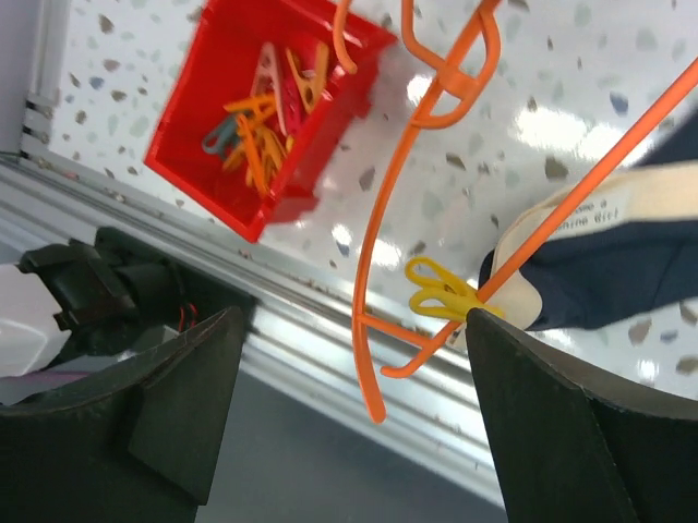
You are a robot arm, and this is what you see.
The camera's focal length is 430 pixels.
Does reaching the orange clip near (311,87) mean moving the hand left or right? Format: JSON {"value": "left"}
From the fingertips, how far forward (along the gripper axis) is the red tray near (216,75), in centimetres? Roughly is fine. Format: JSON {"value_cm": 25}
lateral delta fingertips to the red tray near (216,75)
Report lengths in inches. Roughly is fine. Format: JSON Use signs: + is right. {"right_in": -4}
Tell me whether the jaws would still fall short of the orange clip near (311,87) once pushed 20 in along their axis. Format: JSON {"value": false}
